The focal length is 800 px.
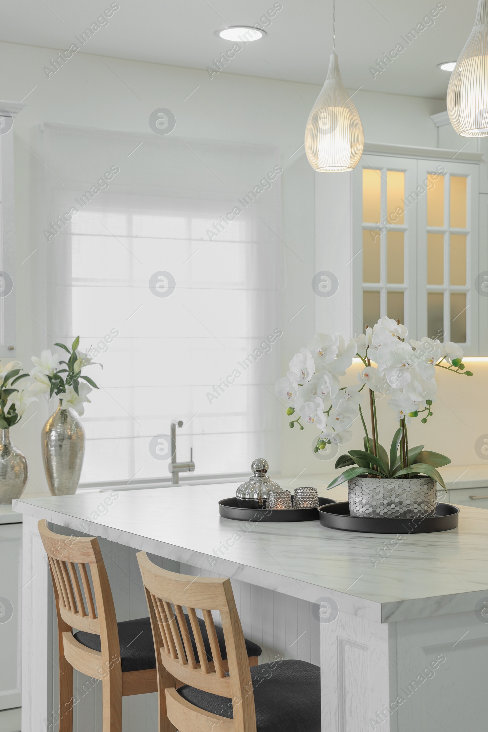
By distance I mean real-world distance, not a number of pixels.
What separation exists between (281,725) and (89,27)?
284cm

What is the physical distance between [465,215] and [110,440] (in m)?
2.07

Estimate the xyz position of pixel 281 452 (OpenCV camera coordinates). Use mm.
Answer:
(189, 432, 3969)

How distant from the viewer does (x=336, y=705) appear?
52.2 inches

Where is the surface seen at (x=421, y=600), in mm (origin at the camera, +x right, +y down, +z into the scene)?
(273, 359, 1221)

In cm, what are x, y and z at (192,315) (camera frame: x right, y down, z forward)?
(-24, -24, 379)

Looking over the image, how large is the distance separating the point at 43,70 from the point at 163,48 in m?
0.54

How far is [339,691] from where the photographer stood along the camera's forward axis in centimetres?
132

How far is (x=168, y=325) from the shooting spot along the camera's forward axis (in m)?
3.75

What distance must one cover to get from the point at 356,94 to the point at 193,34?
109cm

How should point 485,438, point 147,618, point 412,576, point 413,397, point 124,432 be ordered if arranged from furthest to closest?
point 485,438, point 124,432, point 147,618, point 413,397, point 412,576

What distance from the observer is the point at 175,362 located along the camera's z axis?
3754 mm

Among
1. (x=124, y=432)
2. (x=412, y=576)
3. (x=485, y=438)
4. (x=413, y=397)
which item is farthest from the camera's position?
(x=485, y=438)

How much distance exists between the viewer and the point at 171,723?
5.78ft

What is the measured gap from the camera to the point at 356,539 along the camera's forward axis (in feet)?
5.73

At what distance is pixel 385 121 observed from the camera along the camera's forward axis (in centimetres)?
423

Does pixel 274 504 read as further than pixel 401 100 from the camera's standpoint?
No

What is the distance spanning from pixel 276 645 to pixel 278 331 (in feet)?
6.52

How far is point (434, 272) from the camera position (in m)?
3.94

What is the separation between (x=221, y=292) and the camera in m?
3.86

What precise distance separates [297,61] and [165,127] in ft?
2.29

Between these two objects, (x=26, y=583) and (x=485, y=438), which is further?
(x=485, y=438)

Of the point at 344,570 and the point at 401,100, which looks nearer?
the point at 344,570
